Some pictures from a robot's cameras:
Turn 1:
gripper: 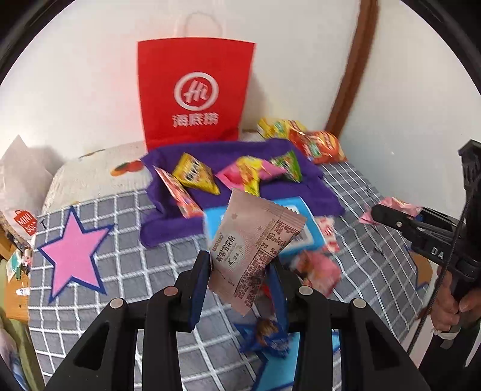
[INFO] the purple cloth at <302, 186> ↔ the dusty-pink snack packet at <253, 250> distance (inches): 13
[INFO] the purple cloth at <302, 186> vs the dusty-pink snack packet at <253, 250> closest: dusty-pink snack packet
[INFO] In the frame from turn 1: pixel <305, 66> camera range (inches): 17
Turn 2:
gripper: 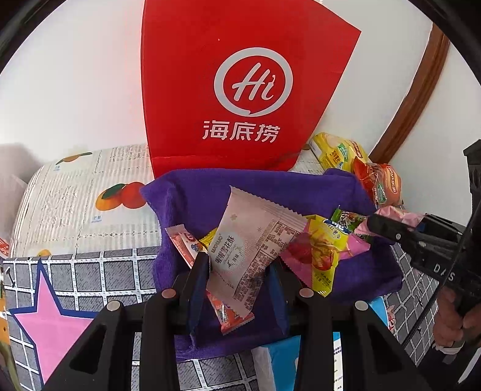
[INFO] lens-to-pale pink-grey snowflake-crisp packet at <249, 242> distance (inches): 4
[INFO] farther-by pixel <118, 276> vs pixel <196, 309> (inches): 3
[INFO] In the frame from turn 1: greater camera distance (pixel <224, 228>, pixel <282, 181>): pixel <282, 181>
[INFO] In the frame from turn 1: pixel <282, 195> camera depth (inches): 14
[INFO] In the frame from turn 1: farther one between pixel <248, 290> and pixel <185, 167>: pixel <185, 167>
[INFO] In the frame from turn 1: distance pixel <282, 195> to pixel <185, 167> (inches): 8
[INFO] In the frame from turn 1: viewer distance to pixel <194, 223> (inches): 10
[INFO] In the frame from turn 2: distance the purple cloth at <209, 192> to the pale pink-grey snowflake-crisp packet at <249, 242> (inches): 6
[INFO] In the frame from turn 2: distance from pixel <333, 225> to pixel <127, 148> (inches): 14
